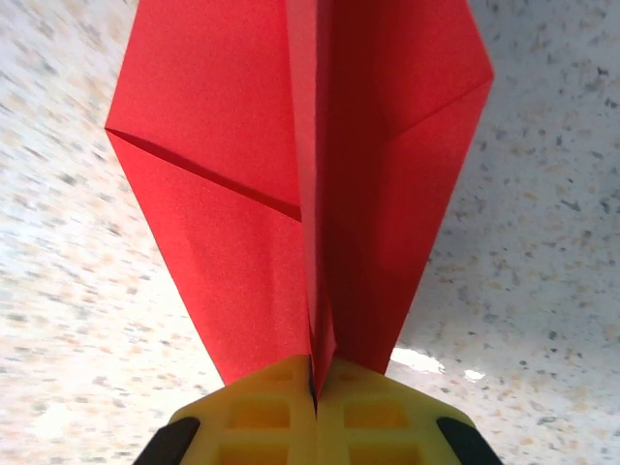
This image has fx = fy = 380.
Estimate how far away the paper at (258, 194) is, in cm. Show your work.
Actual size ≈ 9.5 cm
Opposite edges: (136, 194), (449, 194)
Size in the image = 449 - 136 = 313 px
Depth = focal length × actual size / size in the image = 380 × 9.5 / 313 = 11.5 cm
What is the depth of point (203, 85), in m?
0.108
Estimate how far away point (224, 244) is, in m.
0.116
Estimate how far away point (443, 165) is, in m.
0.100
